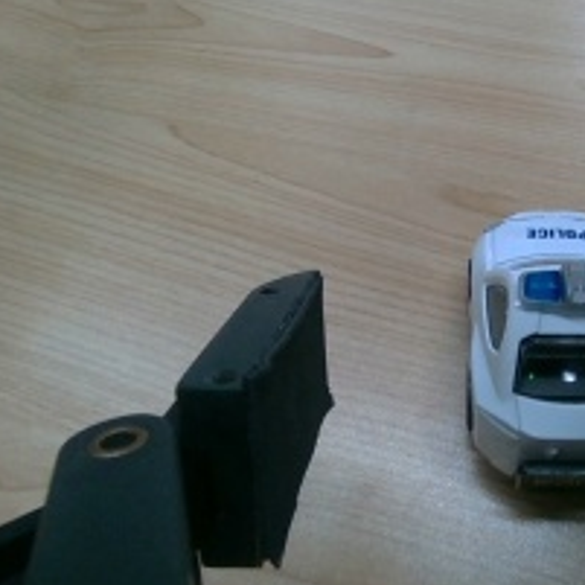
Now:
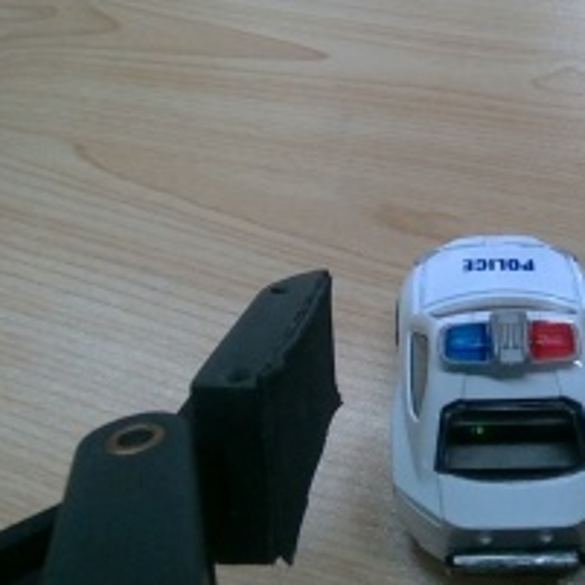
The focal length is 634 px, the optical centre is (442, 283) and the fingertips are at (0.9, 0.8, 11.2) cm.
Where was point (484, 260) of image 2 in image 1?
[545, 230]
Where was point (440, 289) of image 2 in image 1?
[509, 251]
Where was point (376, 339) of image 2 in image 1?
[444, 298]
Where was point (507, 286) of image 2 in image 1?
[567, 251]
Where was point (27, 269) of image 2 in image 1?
[131, 230]
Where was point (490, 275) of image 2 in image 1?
[551, 242]
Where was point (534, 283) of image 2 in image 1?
out of view
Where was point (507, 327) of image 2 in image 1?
[577, 274]
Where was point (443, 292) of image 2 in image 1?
[512, 253]
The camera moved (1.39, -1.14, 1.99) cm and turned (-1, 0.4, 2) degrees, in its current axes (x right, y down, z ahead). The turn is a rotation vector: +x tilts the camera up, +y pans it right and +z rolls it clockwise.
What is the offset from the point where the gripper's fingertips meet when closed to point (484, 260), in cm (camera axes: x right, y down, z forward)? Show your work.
In image 1: (545, 230)
Lens distortion: small
With the camera's turn undone = (545, 230) rotated by (1, -0.4, -2) degrees = (539, 215)
Disparity in x = 539 − 484 = 55 px
Pixels from centre = 539 − 442 = 97 px
Depth = (focal length × move right − pixels from centre × move ahead) / disparity = (634 × 1.39 − 97 × 1.99) / 55 = (881.26 − 193.03) / 55 = 688.23 / 55 = 12.5 cm
Right of the camera = (x − centre x) × depth / focal length = (484 − 442) × 12.5 / 634 = 0.8 cm
Down from the camera = (y − centre y) × depth / focal length = (260 − 283) × 12.5 / 634 = -0.5 cm
Offset = (right, down, depth) − fingertips = (0.8, -0.5, 12.5) − (0.9, 0.8, 11.2) = (-0.1, -1.3, 1.3) cm
Between the fingers? no
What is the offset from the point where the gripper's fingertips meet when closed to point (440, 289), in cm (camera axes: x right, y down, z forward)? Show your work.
In image 1: (509, 251)
Lens distortion: small
With the camera's turn undone = (509, 251) rotated by (1, -0.4, -2) degrees = (503, 238)
Disparity in x = 503 − 440 = 63 px
Pixels from centre = 503 − 442 = 61 px
Depth = (focal length × move right − pixels from centre × move ahead) / disparity = (634 × 1.39 − 61 × 1.99) / 63 = (881.26 − 121.39) / 63 = 759.87 / 63 = 12.1 cm
Right of the camera = (x − centre x) × depth / focal length = (440 − 442) × 12.1 / 634 = 0.0 cm
Down from the camera = (y − centre y) × depth / focal length = (289 − 283) × 12.1 / 634 = 0.1 cm
Offset = (right, down, depth) − fingertips = (0.0, 0.1, 12.1) − (0.9, 0.8, 11.2) = (-0.9, -0.7, 0.9) cm
Between the fingers? maybe
